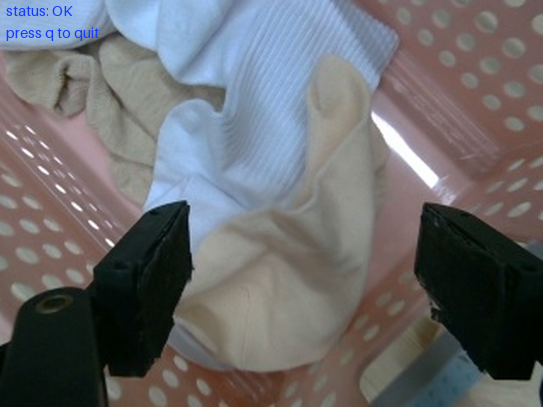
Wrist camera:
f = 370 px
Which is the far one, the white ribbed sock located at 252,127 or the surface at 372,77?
Comparing the surface at 372,77 and the white ribbed sock located at 252,127, the more distant object is the surface at 372,77.
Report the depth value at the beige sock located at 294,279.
As far as I can tell, the beige sock located at 294,279 is 16.4 centimetres from the camera.
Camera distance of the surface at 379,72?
From the viewpoint of this photo, the surface at 379,72 is 19.2 centimetres away.
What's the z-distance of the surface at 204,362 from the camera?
The surface at 204,362 sits 17.3 centimetres from the camera.
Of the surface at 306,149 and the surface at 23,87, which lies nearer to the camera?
Looking at the surface at 306,149 and the surface at 23,87, what sits nearer the lens is the surface at 306,149.
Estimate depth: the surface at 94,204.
The range from the camera to the surface at 94,204 is 19.6 centimetres.
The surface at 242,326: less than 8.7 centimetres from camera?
no
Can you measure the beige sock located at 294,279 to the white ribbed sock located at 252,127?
From the beige sock located at 294,279 to the white ribbed sock located at 252,127 it is 7.0 centimetres.
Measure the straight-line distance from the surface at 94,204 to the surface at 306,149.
The Euclidean distance from the surface at 94,204 to the surface at 306,149 measures 11.7 centimetres.
